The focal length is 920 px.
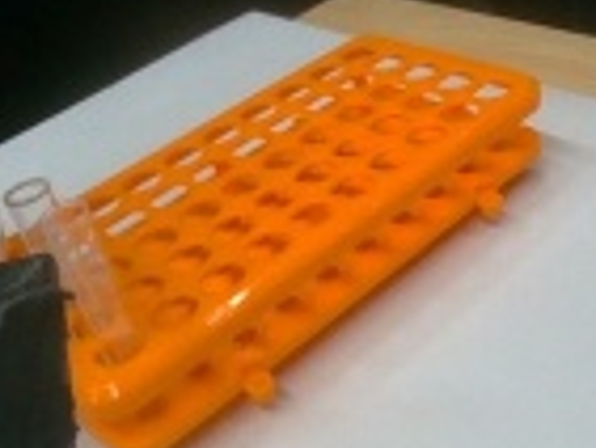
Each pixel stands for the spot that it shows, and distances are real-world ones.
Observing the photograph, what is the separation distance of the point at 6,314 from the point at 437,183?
1.022ft

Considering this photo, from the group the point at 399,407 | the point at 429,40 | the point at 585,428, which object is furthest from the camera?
the point at 429,40

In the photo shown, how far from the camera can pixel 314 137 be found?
1.381ft

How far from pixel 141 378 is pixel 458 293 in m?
0.14

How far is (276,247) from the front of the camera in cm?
36.1

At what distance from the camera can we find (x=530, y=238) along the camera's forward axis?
39.4cm

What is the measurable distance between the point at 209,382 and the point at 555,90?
26.5 cm

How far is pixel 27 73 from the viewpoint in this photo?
1155 mm

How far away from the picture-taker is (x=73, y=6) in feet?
3.93

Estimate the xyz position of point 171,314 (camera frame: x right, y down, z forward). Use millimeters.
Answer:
(-44, 33, 340)

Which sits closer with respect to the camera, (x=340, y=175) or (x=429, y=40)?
(x=340, y=175)

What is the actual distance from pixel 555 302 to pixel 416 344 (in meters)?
0.06

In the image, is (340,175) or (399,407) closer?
(399,407)

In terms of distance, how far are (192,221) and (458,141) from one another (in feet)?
0.38

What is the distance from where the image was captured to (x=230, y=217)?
376 mm

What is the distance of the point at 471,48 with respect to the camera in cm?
60.2

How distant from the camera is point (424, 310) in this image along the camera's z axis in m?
0.37

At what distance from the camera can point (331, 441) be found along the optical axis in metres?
0.33

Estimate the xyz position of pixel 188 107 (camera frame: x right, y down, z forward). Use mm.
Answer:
(-65, -71, 577)

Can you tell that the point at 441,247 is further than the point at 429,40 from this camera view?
No

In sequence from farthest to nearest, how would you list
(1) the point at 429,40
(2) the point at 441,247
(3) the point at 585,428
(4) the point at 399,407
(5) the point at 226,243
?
(1) the point at 429,40
(2) the point at 441,247
(5) the point at 226,243
(4) the point at 399,407
(3) the point at 585,428

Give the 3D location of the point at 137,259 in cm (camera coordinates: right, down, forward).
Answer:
(-6.1, 1.4, 36.7)

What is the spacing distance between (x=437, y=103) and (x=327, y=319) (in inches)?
4.84
